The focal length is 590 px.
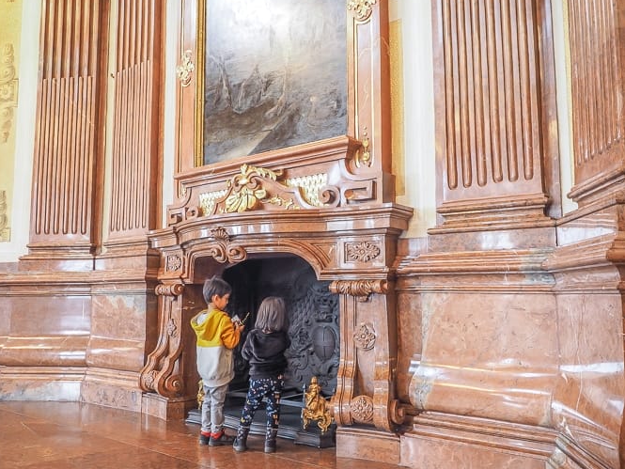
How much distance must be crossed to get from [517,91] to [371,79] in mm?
1071

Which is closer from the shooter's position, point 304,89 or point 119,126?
point 304,89

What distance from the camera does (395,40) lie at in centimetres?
433

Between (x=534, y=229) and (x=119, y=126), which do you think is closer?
(x=534, y=229)

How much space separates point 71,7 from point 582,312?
5.97 meters

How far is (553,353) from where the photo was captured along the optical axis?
327 centimetres

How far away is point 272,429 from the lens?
388 cm

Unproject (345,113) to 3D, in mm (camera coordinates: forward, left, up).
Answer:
(4460, -246, 911)

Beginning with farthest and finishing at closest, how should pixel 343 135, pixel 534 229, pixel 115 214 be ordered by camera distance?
pixel 115 214 > pixel 343 135 > pixel 534 229

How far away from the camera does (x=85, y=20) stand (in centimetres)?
634

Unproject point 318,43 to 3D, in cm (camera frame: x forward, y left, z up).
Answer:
(469, -4, 151)

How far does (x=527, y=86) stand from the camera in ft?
11.9

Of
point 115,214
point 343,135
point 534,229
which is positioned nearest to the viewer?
point 534,229

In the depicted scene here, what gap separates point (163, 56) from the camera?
231 inches

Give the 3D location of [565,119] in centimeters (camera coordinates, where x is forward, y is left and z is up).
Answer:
(352, -149, 68)

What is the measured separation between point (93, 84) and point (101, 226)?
4.94 ft

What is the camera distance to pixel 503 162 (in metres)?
3.68

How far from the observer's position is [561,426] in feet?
9.84

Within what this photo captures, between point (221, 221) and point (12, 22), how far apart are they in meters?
4.20

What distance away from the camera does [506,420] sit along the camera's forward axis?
3.28 meters

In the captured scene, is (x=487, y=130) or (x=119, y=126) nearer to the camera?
(x=487, y=130)

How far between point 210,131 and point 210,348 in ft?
7.22

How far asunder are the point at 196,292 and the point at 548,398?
3129 millimetres
